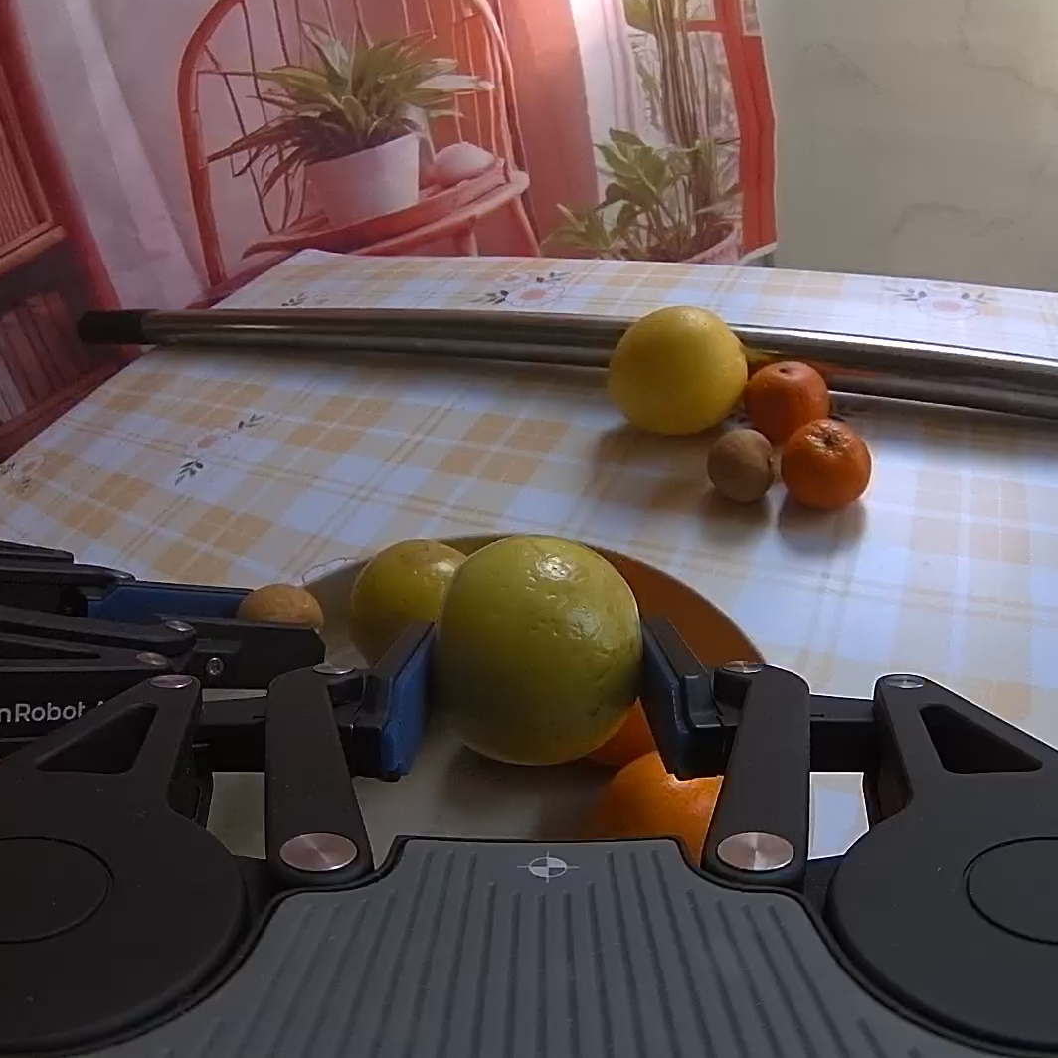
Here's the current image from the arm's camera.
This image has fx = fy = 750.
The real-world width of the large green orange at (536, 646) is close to 3 centimeters.
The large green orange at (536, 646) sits 12 centimeters from the camera.
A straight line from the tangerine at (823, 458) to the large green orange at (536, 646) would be 18 centimeters long.
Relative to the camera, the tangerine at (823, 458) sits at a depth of 26 centimeters.
